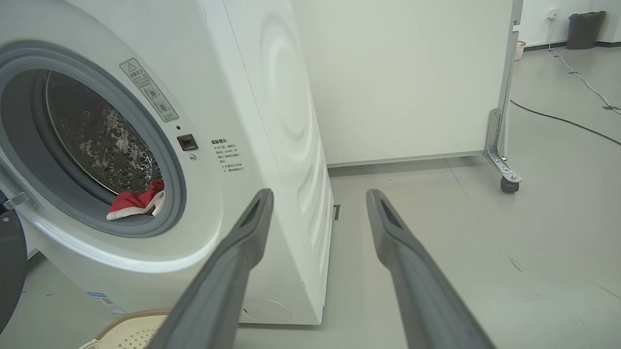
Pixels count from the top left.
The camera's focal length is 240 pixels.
Input: Please give distance of point (x=70, y=253) from point (x=131, y=67). [centimetres] Tell me briefly.
Output: Roughly 44.6 cm.
Input: how far apart point (x=547, y=29) and point (x=473, y=97)
[centimetres] Tell me briefly.
Output: Around 285.4 cm.
Input: Where along the depth axis is point (x=70, y=253), counting from the camera? [centimetres] Tell me briefly.
Output: Maybe 47.3 cm.
